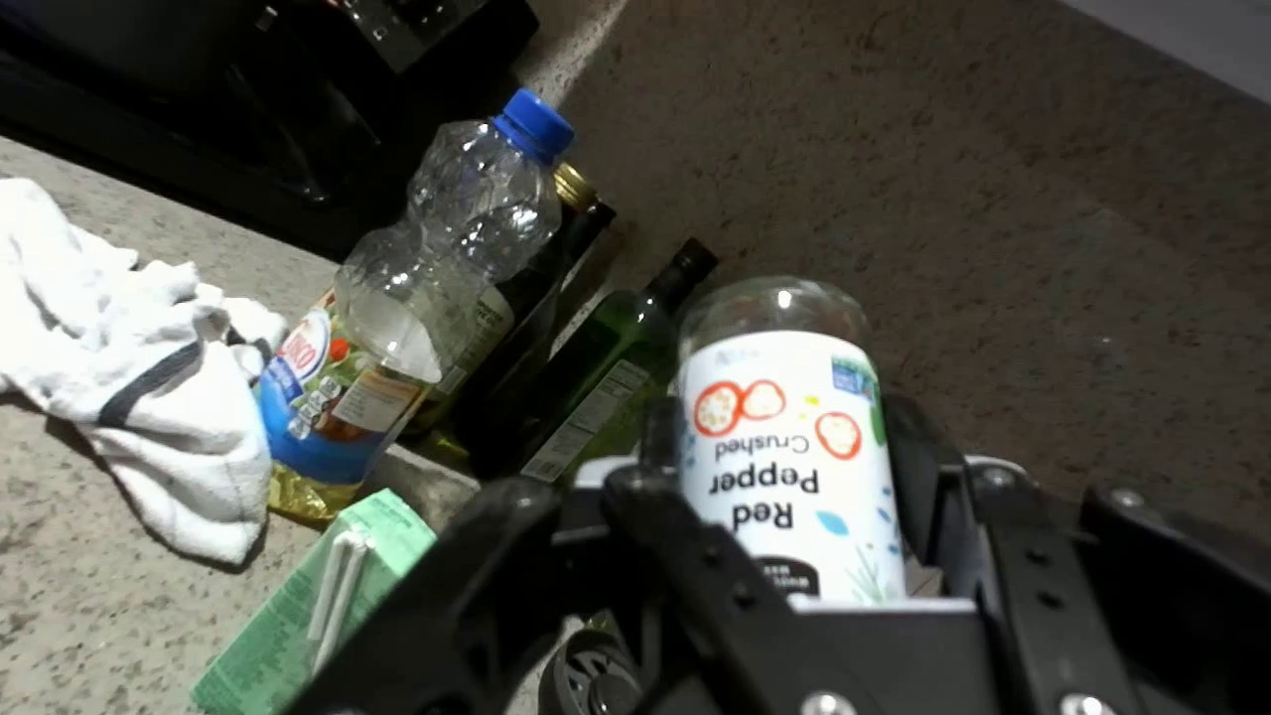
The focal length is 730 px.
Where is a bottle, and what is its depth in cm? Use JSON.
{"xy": [372, 349], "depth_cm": 41.0}
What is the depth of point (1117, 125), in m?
0.54
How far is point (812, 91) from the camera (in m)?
0.66
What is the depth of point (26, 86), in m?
0.55
